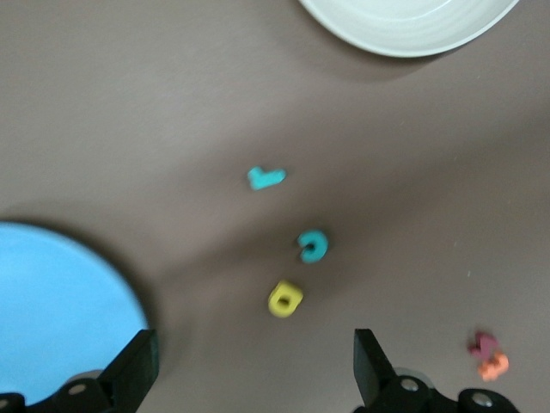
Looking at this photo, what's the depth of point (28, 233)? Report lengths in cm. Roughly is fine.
24
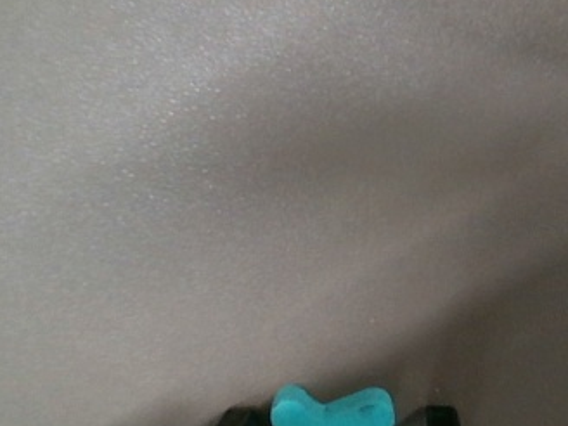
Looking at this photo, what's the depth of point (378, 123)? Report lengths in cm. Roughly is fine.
15
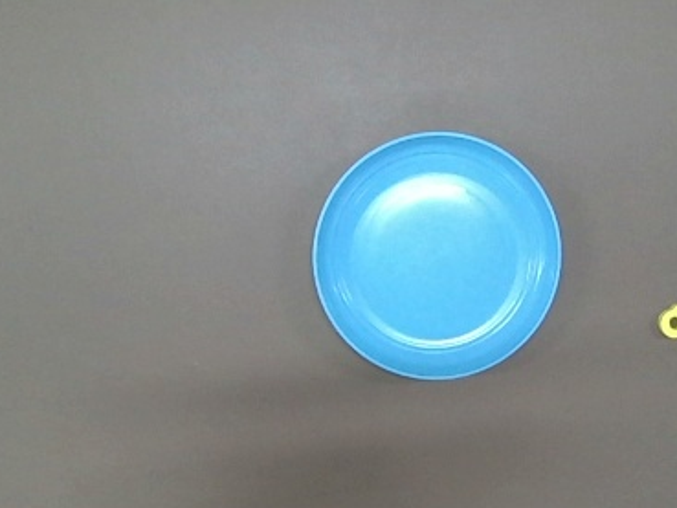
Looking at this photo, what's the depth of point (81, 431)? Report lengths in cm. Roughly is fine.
61
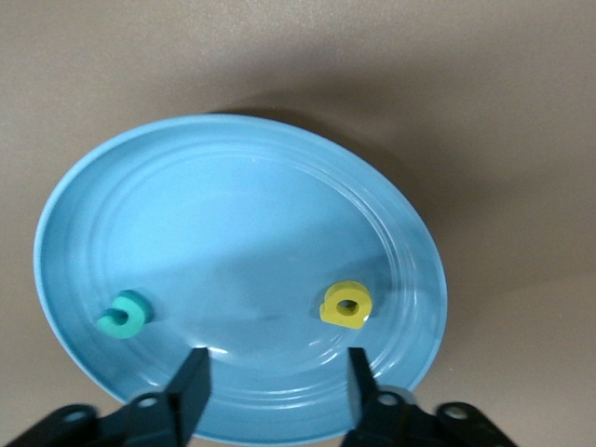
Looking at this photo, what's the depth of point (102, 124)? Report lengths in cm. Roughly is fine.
16
